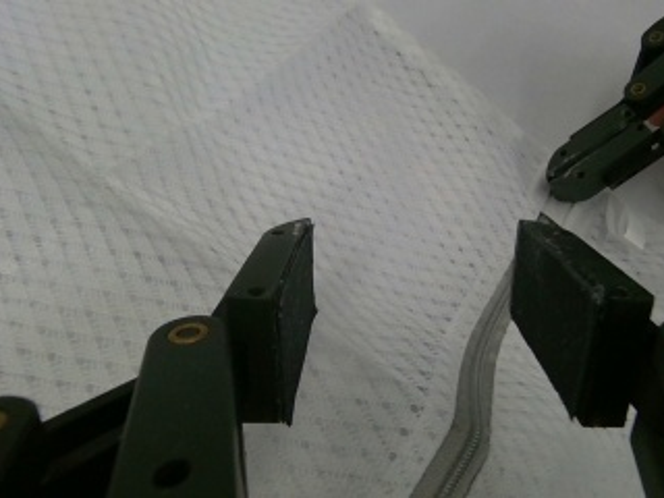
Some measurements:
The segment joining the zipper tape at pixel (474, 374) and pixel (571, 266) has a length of 0.085 m.
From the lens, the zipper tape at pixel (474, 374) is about 0.154 m away.
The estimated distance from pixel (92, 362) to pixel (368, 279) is 0.087 m.
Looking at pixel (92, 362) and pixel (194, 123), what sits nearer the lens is pixel (92, 362).
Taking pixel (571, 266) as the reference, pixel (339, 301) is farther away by 0.074 m.
